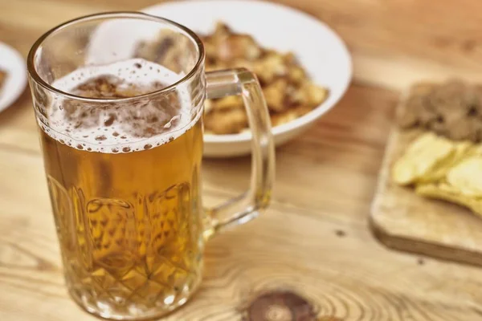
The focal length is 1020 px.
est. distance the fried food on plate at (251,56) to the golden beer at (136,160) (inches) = 9.6
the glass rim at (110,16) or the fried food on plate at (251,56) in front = glass rim
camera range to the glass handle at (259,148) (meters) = 0.546
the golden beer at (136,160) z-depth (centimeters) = 49.0
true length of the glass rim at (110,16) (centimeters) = 8.5
